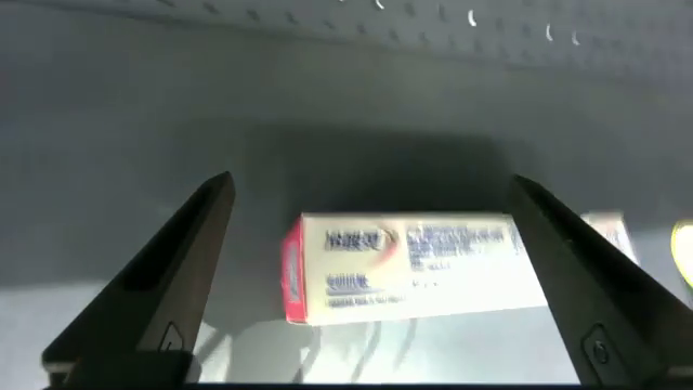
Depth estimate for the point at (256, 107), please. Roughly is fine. 8 inches.
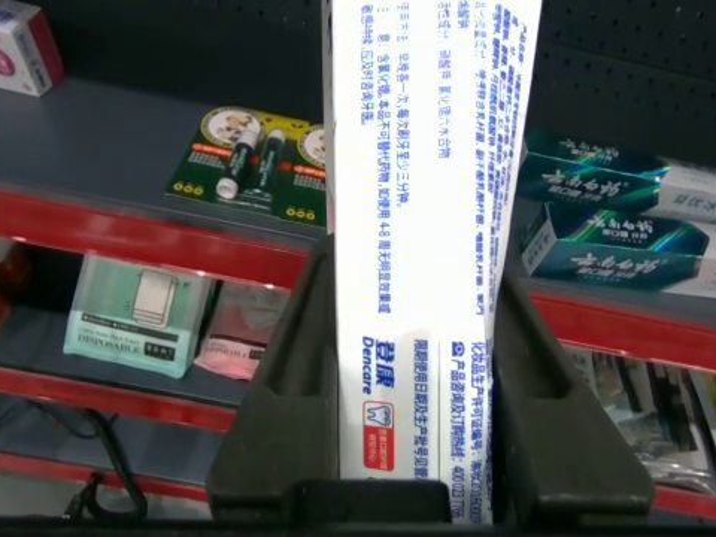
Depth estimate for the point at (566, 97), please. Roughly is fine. 23 inches.
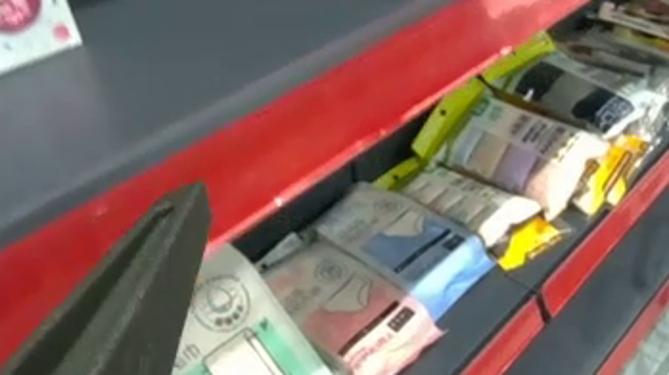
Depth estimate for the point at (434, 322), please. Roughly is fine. 25 inches.
